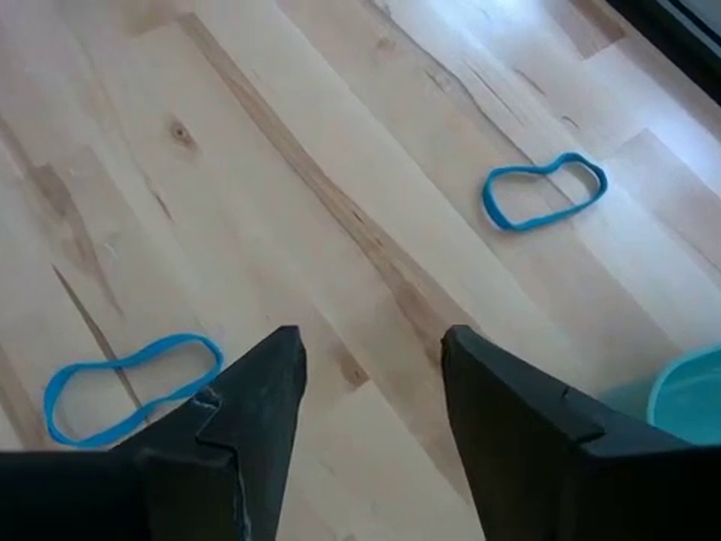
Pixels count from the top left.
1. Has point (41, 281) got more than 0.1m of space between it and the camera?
Yes.
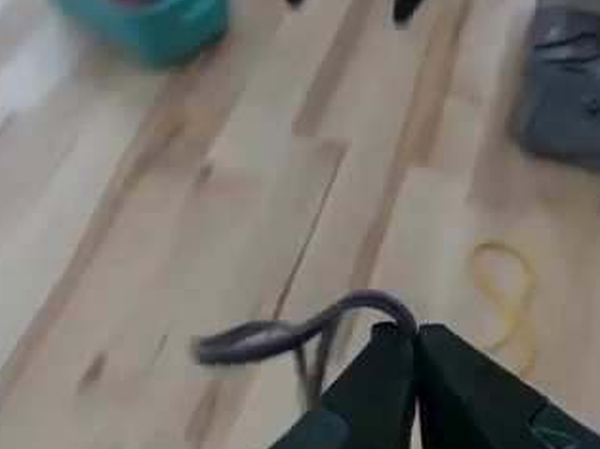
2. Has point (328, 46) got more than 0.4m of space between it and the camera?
Yes.
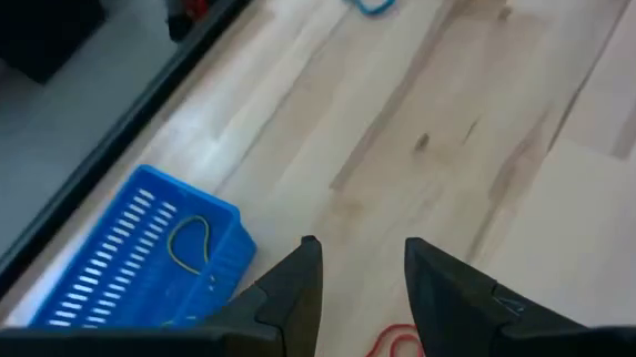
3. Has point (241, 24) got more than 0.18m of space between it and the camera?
Yes.
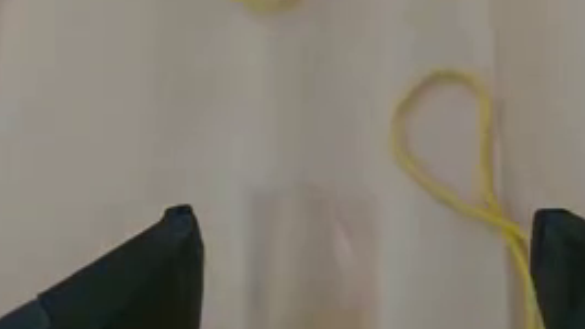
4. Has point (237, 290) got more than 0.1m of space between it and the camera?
Yes.
